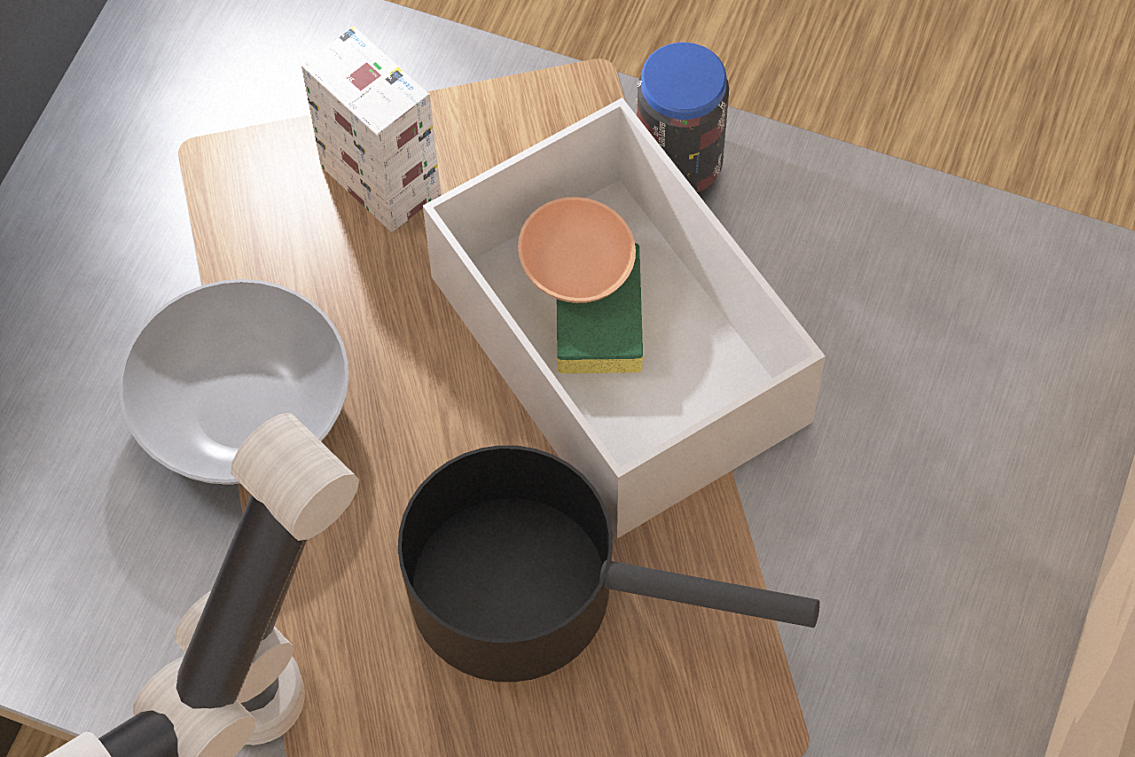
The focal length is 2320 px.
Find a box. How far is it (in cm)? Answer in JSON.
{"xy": [372, 128], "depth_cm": 193.9}
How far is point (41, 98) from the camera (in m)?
2.131
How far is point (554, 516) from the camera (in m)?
1.943
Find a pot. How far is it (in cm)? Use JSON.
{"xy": [533, 566], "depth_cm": 192.2}
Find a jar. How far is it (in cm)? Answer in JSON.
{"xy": [686, 108], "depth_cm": 197.2}
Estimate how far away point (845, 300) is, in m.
2.041
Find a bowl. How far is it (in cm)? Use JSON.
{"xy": [229, 373], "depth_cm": 200.8}
